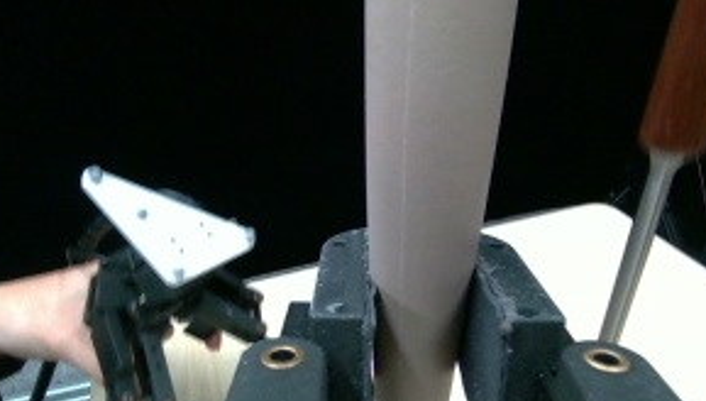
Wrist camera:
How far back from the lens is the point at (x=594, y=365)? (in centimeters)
6.6 cm, roughly.
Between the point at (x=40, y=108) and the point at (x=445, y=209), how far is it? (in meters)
I'd say 0.987 m.
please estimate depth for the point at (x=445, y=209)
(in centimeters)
7.0 cm, roughly.
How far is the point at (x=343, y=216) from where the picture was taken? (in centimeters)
It's roughly 120.1 cm from the lens.
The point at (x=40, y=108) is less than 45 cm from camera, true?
No
